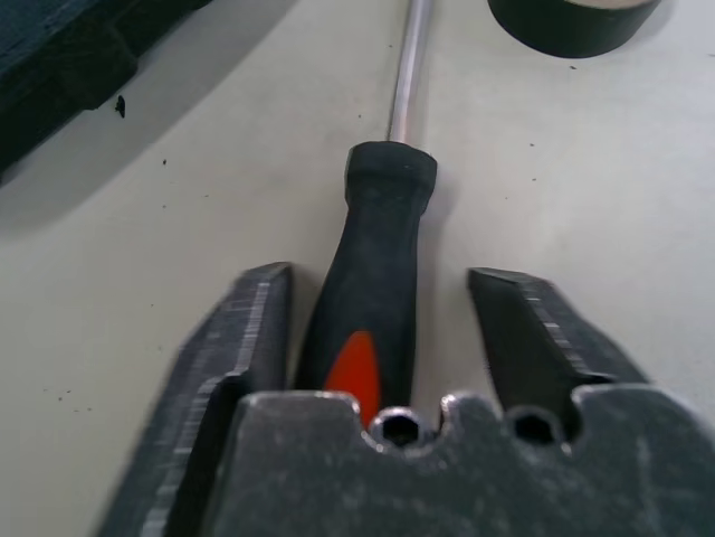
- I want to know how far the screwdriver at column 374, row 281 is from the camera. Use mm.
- Roughly 95 millimetres from the viewpoint.
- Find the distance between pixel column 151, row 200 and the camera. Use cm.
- It's 11.7 centimetres away.
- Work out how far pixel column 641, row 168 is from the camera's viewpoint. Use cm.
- It's 11.6 centimetres away.
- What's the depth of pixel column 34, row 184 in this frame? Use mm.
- Estimated at 118 millimetres.
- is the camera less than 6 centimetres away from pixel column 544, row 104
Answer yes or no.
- no
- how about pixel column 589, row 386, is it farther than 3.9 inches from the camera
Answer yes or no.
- no
